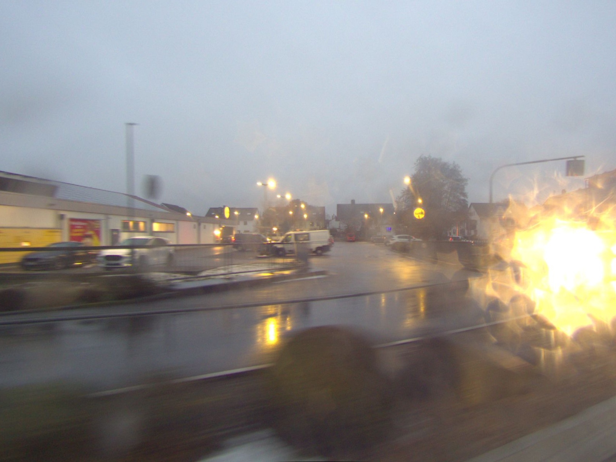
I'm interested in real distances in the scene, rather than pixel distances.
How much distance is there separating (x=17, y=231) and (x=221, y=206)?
137ft

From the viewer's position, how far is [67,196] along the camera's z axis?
87.7 ft

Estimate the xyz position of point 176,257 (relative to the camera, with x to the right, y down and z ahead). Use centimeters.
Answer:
(-341, 67, 1006)

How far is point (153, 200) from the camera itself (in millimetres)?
9219

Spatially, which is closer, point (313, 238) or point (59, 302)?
point (59, 302)

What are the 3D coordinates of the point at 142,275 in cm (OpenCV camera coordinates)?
(-388, 101, 910)

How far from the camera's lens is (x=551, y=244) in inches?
1586

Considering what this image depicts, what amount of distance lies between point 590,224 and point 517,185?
38.6 m

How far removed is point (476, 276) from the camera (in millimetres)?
14164

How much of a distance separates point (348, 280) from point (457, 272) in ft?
16.7

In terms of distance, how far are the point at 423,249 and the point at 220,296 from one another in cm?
2030

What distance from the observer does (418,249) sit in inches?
1304

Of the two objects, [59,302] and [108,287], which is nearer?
[59,302]

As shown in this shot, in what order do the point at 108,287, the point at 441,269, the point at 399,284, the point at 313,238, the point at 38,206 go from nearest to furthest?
the point at 108,287 → the point at 399,284 → the point at 441,269 → the point at 38,206 → the point at 313,238

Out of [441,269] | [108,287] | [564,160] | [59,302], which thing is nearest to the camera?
[59,302]

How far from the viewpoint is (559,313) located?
6.39m

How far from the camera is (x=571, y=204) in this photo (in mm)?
56799

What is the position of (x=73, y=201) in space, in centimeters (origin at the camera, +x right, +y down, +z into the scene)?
(-1646, -196, 2756)

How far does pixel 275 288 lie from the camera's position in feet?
34.1

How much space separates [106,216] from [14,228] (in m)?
9.35

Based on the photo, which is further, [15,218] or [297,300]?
[15,218]

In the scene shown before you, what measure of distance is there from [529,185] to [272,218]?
2221 centimetres

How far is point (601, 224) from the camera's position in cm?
4925
